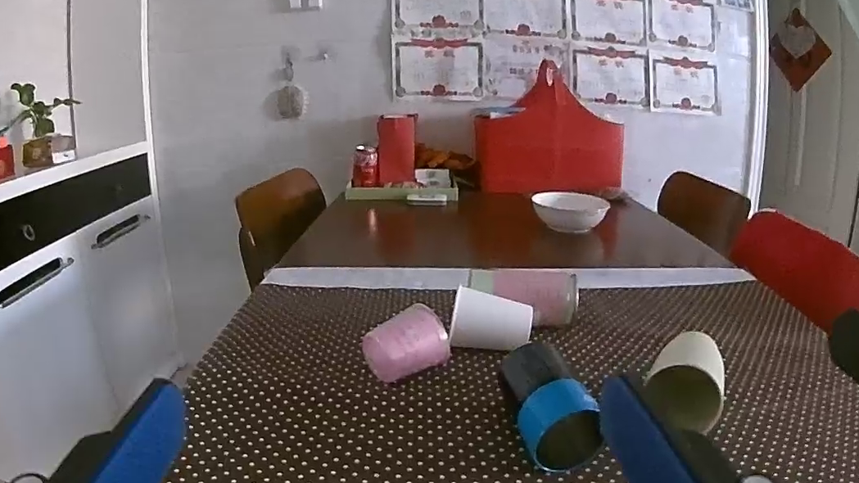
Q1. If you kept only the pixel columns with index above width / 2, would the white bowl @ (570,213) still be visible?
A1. yes

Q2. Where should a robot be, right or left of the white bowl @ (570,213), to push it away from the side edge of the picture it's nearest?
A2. right

